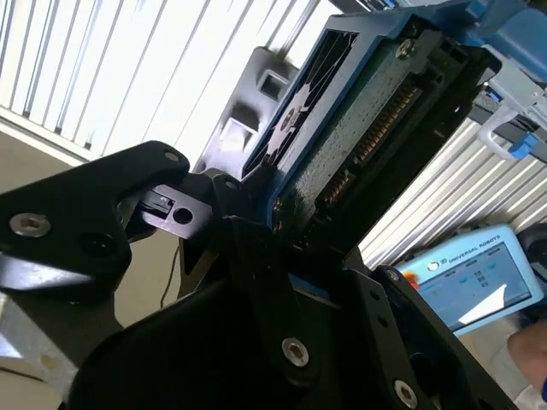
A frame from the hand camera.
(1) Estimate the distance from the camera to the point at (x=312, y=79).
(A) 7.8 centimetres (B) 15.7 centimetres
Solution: (B) 15.7 centimetres
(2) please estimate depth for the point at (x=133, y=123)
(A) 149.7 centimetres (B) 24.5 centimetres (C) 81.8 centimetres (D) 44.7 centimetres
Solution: (D) 44.7 centimetres
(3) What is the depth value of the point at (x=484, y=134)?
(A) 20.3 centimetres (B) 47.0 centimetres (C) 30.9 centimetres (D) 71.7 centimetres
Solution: (C) 30.9 centimetres
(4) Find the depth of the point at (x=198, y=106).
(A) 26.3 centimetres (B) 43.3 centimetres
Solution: (B) 43.3 centimetres
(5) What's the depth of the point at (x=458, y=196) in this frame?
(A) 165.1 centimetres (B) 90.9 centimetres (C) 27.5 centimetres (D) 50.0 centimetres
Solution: (D) 50.0 centimetres
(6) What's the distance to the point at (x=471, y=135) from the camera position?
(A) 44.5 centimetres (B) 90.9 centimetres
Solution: (A) 44.5 centimetres
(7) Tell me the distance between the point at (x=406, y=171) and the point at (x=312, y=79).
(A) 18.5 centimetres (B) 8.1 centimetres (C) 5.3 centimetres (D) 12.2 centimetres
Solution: (B) 8.1 centimetres
